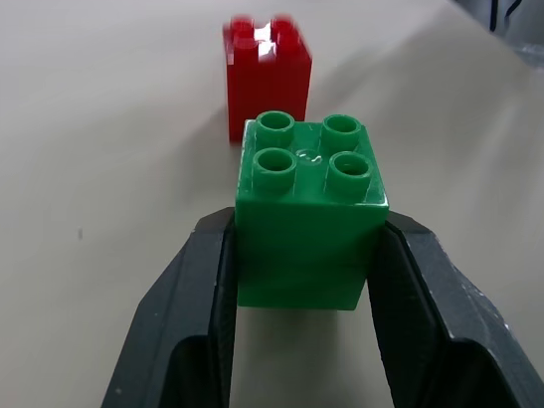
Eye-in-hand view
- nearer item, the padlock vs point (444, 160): Not in view
- camera-to-green cube distance (centimeters): 8.6
- proximity winner point (336, 323) vs point (375, 43): point (336, 323)
- straight-line distance point (483, 38) to point (95, 238) (centimeters): 24.6
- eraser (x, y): Eraser not found
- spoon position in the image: No spoon visible
